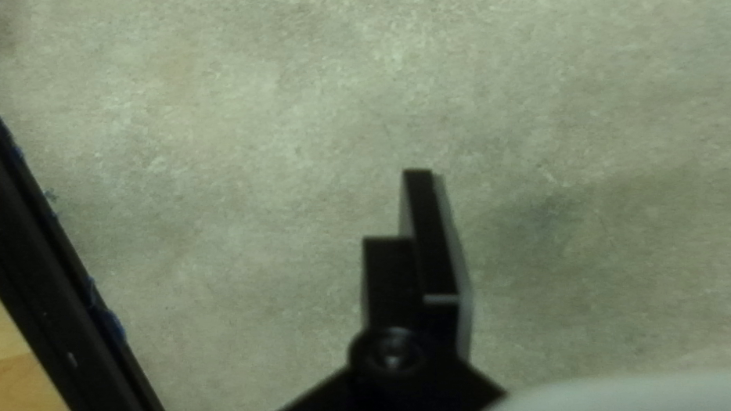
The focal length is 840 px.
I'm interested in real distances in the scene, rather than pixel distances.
**What's the spatial distance between the point at column 501, row 344 and the point at column 213, row 62?**
5.6 inches

**I want the one farther from the camera, the point at column 675, row 75 or the point at column 501, row 344.**
the point at column 501, row 344

**what is distance of the point at column 432, row 1 to the camera**
9.0 inches

**How far into the scene is the point at column 104, row 131, counting from the camera?**
9.6 inches

**what is distance of the point at column 213, row 62 to the camera**
9.3 inches

**Say the depth of the point at column 234, row 351.**
11.6 inches

